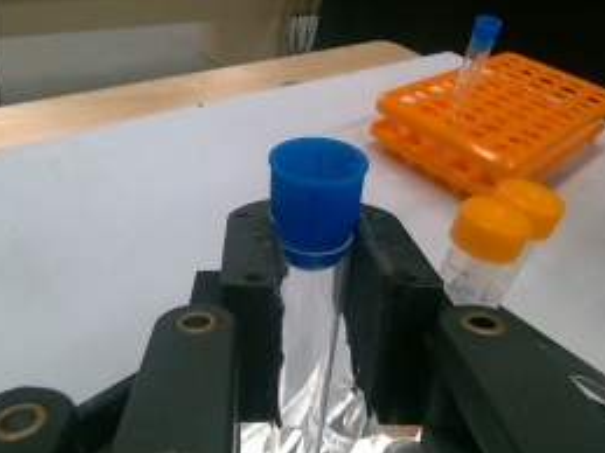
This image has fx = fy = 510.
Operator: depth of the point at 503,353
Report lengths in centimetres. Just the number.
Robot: 6.9
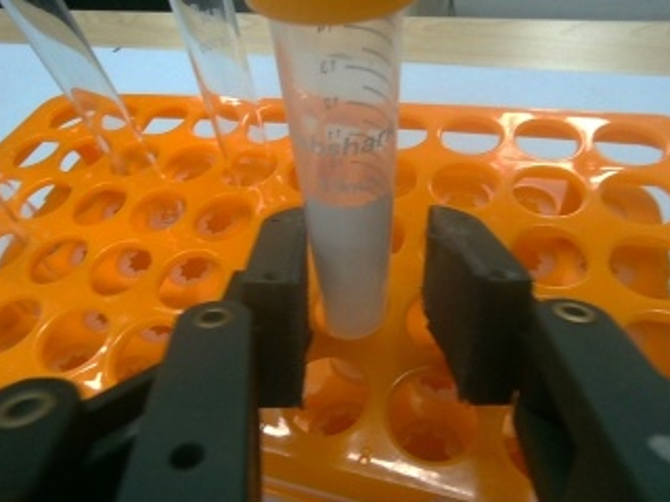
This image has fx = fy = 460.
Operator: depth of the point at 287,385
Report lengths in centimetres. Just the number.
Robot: 7.5
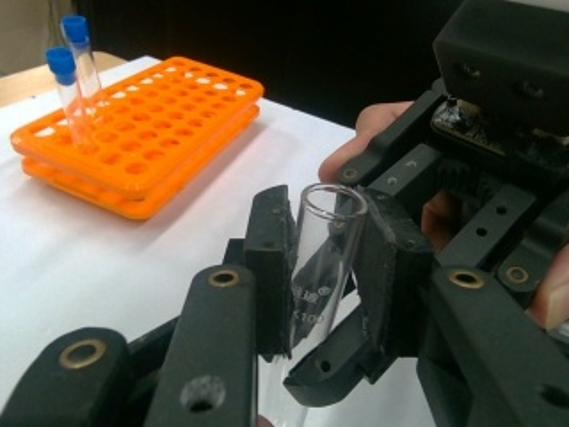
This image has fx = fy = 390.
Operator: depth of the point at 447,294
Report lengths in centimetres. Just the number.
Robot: 6.7
